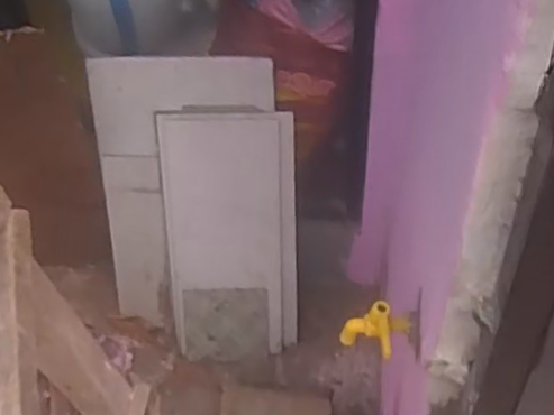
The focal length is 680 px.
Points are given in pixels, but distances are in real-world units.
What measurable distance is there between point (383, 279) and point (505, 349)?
45.90 inches

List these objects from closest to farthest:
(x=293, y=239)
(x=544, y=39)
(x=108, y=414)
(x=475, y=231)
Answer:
1. (x=544, y=39)
2. (x=475, y=231)
3. (x=108, y=414)
4. (x=293, y=239)

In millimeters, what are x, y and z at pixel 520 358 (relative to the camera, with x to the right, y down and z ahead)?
(188, 117, 532)

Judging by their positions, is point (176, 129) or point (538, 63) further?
point (176, 129)

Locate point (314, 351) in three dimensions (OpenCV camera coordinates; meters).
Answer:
(0.094, 0.364, 1.744)

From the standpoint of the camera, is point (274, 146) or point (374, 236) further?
point (374, 236)

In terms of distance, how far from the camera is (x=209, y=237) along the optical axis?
5.247 ft

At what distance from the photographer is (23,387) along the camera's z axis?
27.90 inches

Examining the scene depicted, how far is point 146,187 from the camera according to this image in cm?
161.7

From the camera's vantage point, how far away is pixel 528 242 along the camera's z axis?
17.64 inches

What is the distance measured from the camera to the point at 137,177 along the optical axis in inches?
63.00

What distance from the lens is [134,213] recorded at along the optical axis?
5.370 feet

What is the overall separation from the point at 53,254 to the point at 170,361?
1.470 feet

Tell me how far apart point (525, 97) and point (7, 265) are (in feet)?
1.753

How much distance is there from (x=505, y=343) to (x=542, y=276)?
0.083 m

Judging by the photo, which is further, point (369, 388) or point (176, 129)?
point (369, 388)

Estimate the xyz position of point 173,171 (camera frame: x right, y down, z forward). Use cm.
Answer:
(-22.9, -8.1, 151.6)

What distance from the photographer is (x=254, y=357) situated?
5.545ft

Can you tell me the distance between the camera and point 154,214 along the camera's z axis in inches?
64.70

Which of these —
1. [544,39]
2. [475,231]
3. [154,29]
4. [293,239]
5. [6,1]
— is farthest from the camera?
[154,29]

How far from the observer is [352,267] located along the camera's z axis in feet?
5.649

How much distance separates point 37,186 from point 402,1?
1.053 m

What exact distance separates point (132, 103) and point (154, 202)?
0.249 m
